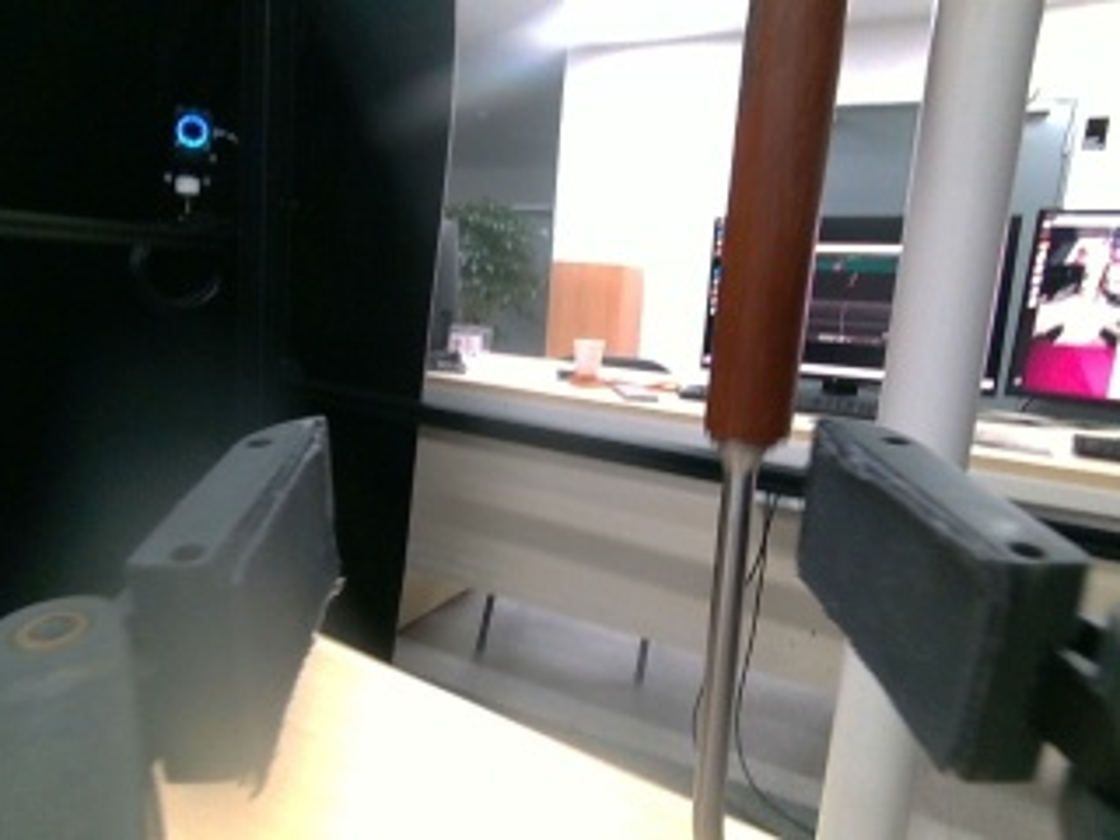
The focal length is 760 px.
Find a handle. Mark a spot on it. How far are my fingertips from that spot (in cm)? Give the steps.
Where the fingertips would meet: at (562, 476), depth ~ 11.2 cm
Handle: at (782, 211), depth ~ 14.1 cm
Ahead = object depth - fingertip depth = 14.1 - 11.2 = 2.9 cm
Right of the fingertips ~ 4.3 cm
Down from the fingertips ~ -4.7 cm
Total distance = sqrt(ahead**2 + right**2 + down**2) = sqrt(2.9**2 + 4.3**2 + (-4.7)**2) = 7.0 cm
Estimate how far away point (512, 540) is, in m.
1.677
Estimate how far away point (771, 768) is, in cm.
147.8
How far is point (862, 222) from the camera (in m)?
1.563
